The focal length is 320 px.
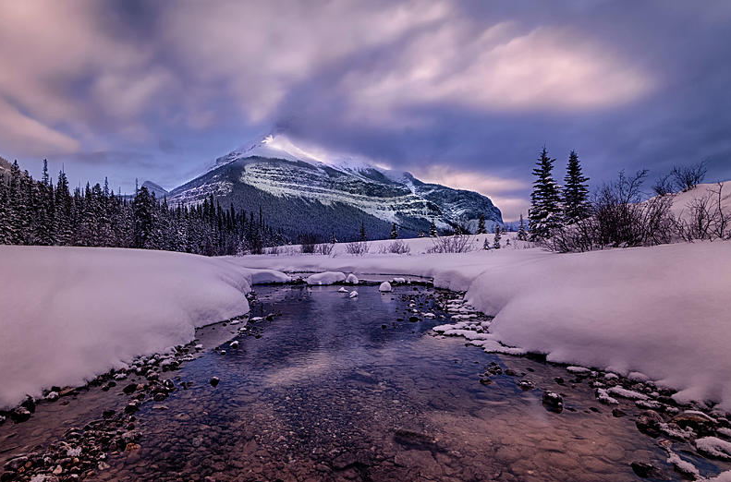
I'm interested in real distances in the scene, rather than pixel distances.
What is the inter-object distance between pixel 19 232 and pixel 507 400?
63.5 m

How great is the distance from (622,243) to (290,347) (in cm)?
1484

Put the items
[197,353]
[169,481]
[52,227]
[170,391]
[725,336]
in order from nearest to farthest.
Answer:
[169,481]
[725,336]
[170,391]
[197,353]
[52,227]

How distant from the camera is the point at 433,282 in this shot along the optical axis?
26086mm

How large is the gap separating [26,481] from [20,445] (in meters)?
1.01

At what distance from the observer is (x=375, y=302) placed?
18041mm

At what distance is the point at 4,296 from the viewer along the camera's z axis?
5.79 metres

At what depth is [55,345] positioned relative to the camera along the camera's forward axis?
19.9ft

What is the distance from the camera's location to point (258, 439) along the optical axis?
4931 millimetres

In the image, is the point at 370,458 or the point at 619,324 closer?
the point at 370,458

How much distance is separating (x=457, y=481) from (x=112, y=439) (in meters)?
4.99

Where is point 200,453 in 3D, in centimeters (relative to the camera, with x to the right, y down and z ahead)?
(-237, 303, 456)

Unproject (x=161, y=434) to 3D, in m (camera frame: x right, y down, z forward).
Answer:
(-3.21, 3.02, 4.97)

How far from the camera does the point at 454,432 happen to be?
5.21m

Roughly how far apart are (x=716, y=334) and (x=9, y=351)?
1186 centimetres

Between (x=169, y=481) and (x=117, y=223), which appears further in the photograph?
(x=117, y=223)

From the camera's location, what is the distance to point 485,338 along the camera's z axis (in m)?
10.1

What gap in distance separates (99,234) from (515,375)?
6207 centimetres

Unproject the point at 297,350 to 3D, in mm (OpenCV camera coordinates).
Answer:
(-2071, 3259, 9553)

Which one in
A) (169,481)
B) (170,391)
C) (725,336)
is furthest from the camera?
(170,391)

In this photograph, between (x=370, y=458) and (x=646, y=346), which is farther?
(x=646, y=346)

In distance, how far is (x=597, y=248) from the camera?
15.9 meters

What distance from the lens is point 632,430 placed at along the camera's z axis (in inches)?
203
